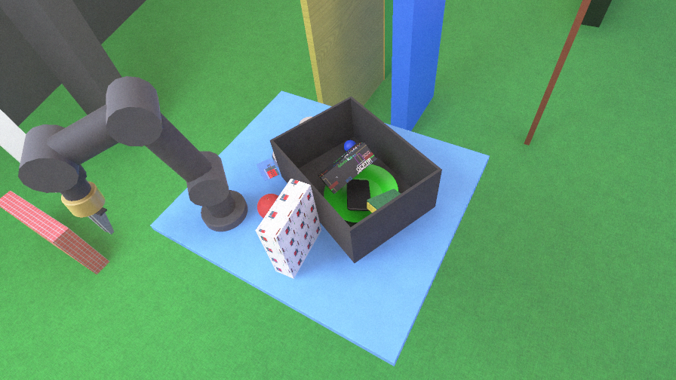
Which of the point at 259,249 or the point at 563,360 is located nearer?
the point at 259,249

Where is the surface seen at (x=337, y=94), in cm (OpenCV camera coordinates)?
(-0.2, -57.6, 231.0)

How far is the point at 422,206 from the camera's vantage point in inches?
42.25

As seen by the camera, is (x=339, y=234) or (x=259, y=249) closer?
(x=339, y=234)

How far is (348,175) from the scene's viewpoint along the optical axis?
3.585 ft

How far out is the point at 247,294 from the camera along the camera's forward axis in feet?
6.338

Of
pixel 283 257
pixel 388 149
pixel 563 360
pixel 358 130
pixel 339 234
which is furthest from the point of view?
pixel 563 360

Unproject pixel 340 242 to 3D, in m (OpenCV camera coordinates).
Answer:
(0.007, 0.144, 1.051)

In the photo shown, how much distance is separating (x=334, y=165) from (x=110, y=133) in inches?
21.98

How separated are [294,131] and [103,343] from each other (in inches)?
60.04

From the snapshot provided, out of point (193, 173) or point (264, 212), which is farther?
point (264, 212)

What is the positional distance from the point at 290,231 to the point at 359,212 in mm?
282

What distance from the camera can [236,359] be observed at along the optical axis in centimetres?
174.4

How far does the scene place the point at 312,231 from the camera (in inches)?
41.69

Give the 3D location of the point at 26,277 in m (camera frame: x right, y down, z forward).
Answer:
(-1.722, 0.486, 2.117)

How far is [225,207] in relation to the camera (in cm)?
111.7

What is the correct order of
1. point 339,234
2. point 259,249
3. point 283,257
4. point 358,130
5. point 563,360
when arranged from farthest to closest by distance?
point 563,360
point 358,130
point 259,249
point 339,234
point 283,257

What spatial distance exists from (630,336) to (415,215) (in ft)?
4.280

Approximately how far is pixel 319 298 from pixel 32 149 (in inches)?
28.55

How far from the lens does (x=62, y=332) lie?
1.901m

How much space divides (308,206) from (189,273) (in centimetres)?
133.7

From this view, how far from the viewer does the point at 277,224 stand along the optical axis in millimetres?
889

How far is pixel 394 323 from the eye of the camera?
93.9 cm
